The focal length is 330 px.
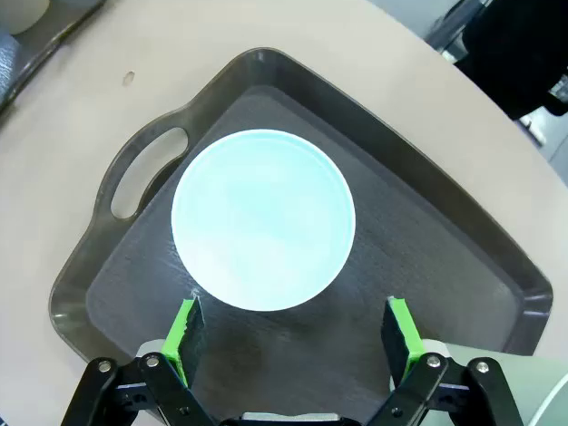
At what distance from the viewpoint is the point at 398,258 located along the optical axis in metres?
0.256

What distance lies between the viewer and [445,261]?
26.2cm

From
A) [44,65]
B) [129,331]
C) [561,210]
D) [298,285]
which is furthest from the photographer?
[561,210]

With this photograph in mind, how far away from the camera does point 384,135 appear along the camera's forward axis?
0.254m

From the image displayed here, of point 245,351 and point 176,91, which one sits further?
point 176,91

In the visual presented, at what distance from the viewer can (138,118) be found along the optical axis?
255 millimetres

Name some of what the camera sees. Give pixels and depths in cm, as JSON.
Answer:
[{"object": "mat", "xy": [421, 256], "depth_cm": 25.9}, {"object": "bowl", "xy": [262, 219], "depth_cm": 19.5}]

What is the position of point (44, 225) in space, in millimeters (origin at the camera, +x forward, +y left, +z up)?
(230, 205, -10)

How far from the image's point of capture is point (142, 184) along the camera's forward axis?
9.67 inches

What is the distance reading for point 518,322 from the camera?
10.34 inches

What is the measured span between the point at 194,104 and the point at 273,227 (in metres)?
0.118

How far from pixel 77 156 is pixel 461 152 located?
35.4 centimetres

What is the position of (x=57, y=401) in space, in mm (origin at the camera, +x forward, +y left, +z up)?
(203, 198, -163)

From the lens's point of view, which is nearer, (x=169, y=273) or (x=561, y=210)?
(x=169, y=273)

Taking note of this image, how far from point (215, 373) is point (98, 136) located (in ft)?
0.714

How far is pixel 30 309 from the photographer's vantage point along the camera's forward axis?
215 mm

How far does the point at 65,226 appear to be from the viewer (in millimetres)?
233

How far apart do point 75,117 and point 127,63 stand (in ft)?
0.227
